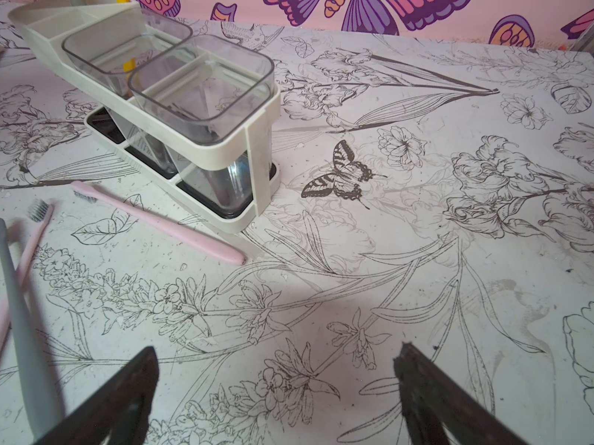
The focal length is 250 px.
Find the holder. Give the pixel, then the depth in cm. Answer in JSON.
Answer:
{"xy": [261, 154], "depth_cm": 18.4}

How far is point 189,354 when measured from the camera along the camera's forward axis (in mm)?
178

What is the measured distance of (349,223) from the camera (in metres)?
0.24

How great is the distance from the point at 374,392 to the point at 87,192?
11.35 inches

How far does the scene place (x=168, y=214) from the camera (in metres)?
0.23

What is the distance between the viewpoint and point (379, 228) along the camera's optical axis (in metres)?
0.24

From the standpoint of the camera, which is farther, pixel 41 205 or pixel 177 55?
pixel 41 205

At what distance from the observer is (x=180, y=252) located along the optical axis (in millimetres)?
215

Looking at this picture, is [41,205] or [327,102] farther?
[327,102]

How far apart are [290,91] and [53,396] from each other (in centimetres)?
36.2

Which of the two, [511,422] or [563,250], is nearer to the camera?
[511,422]

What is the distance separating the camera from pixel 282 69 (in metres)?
0.36

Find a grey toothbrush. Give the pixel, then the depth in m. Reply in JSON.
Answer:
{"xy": [19, 308], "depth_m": 0.171}

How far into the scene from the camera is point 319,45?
39.8cm

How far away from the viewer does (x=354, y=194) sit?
25.8cm

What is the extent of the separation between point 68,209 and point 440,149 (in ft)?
1.30

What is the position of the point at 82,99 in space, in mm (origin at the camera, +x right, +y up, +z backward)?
(-285, 152, -306)

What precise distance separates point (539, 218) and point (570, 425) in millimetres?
159

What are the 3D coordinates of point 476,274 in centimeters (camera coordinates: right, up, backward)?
(15.0, -4.1, -22.6)
